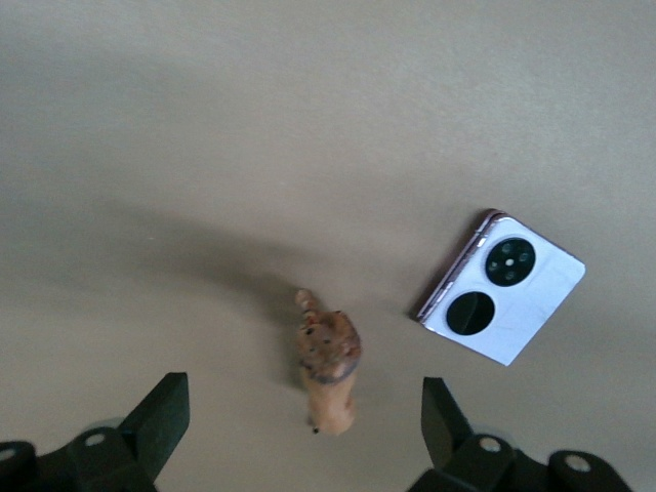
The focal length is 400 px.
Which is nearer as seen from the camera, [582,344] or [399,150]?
[399,150]

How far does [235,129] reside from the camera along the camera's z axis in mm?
208

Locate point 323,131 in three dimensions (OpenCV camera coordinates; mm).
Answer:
(-4, -64, 213)

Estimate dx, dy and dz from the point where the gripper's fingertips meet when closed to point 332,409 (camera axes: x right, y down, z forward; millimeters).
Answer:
(11, 25, 52)

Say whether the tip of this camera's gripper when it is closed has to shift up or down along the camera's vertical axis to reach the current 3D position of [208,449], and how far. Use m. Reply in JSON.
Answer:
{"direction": "down", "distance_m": 0.081}

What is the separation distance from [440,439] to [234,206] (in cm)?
15.7

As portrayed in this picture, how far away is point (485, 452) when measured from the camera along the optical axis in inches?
3.98

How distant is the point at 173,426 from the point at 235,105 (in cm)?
15.2

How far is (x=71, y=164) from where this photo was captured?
8.15 inches

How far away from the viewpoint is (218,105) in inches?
8.00

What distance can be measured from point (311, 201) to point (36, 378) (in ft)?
0.685

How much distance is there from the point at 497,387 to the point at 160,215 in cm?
25.6

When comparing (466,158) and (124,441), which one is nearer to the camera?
(124,441)

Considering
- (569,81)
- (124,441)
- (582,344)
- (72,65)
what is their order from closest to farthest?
(124,441) → (72,65) → (569,81) → (582,344)

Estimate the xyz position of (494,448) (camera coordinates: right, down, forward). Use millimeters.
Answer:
(42, 51, 102)

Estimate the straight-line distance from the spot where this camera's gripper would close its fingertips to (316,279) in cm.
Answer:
9.1

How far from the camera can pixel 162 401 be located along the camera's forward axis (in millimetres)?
128

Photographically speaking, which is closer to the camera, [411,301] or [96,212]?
[96,212]

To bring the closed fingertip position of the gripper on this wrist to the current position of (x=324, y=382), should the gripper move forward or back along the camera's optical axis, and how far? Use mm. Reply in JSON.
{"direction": "forward", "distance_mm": 24}

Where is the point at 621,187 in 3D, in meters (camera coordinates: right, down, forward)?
(0.177, -0.039, 0.240)

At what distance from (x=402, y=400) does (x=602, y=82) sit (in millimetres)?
232

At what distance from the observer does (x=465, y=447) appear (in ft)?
0.345

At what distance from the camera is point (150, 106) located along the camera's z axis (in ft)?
0.657

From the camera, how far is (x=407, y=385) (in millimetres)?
279

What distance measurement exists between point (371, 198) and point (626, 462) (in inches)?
12.64

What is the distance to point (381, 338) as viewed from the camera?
10.35 inches

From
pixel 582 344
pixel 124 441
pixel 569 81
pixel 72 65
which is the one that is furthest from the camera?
pixel 582 344
